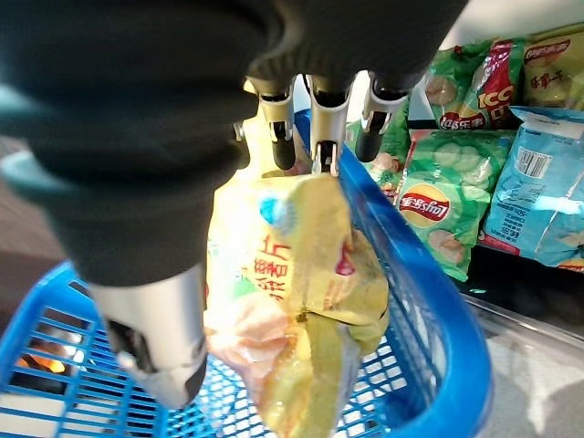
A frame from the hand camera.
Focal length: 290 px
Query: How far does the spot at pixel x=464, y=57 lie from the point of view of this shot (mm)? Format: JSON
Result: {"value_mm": 458}
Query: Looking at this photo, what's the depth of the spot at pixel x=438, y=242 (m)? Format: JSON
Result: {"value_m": 0.506}
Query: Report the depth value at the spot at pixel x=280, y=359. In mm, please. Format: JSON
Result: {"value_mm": 147}
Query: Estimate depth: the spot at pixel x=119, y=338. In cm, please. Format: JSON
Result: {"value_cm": 8.7}
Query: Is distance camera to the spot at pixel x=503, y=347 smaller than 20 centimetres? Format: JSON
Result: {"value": false}
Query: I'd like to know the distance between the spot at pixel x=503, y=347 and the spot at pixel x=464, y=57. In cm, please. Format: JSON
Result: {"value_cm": 45.7}
